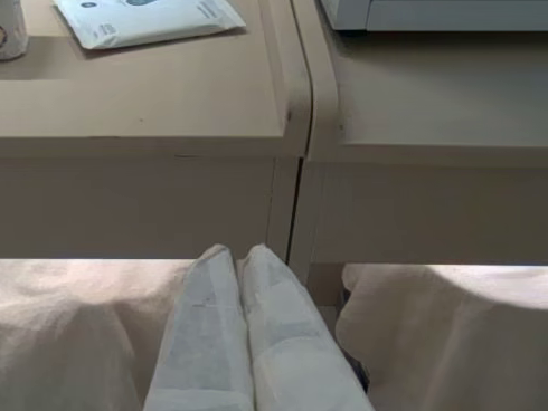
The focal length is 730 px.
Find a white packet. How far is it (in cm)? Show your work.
Position in the image: (167, 11)
Edges: (70, 25), (228, 2)
Size in pixels = sqrt((228 - 70)^2 + (25 - 2)^2) = 160 px
True size: about 12.2 cm
Distance from the camera = focal length * true size / size in pixels = 730 * 12.2 / 160 = 55.7 cm
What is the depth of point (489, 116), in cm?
45.0
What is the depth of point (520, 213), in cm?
46.5
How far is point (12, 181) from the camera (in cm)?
45.0
